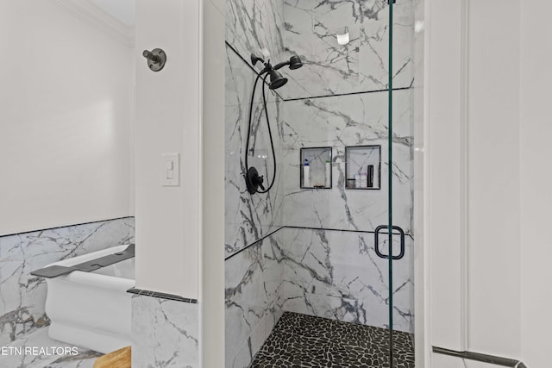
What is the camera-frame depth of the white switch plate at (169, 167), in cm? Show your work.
Edges: (170, 153), (170, 186)
Physical size across the line of sight ≈ 11.8 cm
Size in the image = 186 − 153 = 33 px
Focal length ≈ 270 px
Distance = focal length × physical size / size in the image = 270 × 11.8 / 33 = 96.5 cm
